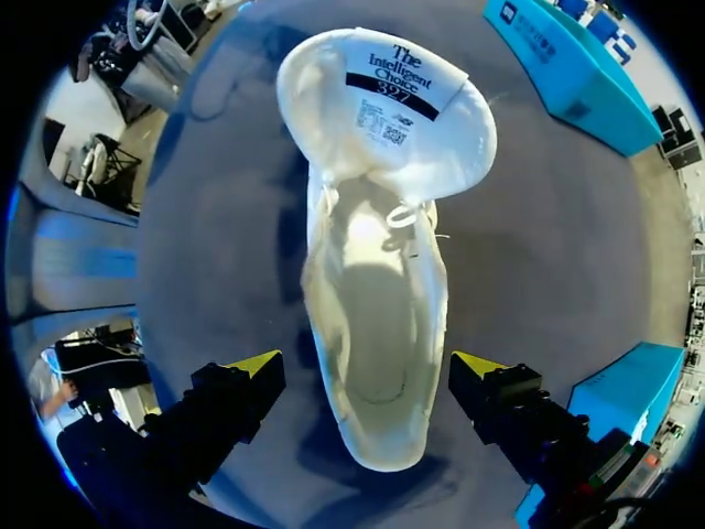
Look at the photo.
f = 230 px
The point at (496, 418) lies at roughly 6 centimeters from the camera.
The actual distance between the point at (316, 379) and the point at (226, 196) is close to 22 centimeters.
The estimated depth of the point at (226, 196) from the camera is 22 centimeters.
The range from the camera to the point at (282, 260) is 21 centimeters.
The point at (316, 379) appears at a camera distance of 21 centimeters.
